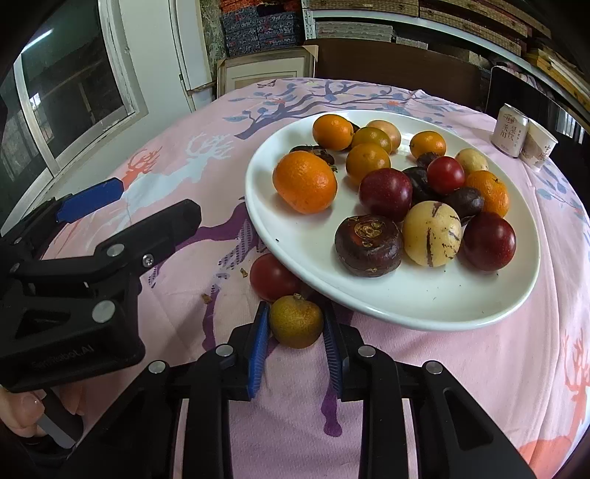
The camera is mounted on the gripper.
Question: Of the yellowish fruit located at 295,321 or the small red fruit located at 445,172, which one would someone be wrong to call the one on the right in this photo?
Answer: the yellowish fruit

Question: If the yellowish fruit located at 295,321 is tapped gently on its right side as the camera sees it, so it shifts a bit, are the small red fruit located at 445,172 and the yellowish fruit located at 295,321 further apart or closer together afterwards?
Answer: further apart

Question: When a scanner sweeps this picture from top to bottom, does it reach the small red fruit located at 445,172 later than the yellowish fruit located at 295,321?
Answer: no

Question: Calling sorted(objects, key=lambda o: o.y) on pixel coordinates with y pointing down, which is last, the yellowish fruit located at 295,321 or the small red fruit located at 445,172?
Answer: the yellowish fruit

